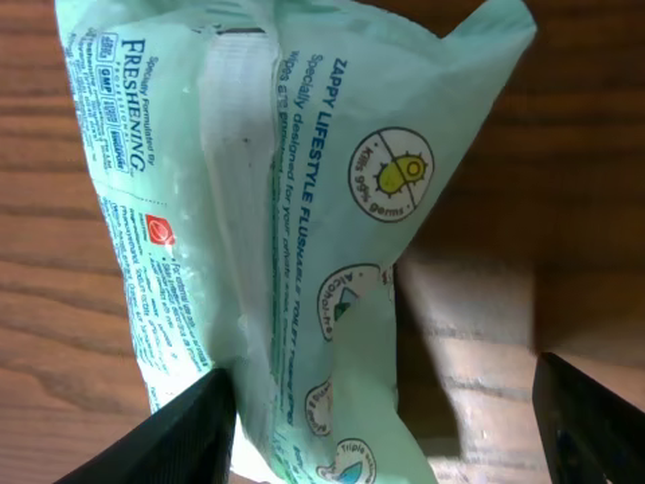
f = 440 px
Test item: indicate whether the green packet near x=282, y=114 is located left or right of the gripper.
left
